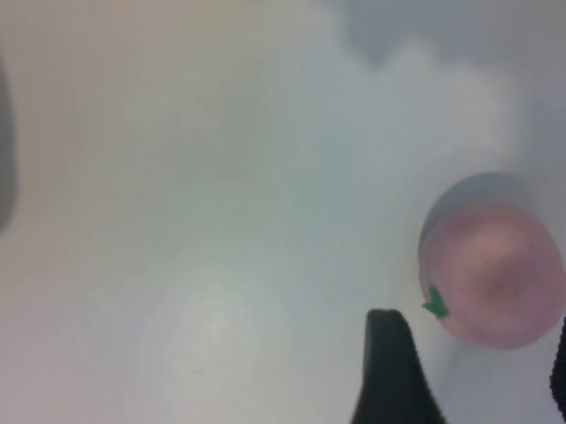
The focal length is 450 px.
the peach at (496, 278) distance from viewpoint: 210 mm
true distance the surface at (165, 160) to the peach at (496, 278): 178 mm
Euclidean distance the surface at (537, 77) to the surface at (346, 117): 105 mm
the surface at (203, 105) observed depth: 249 mm
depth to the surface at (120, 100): 249 mm
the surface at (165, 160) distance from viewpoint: 251 mm
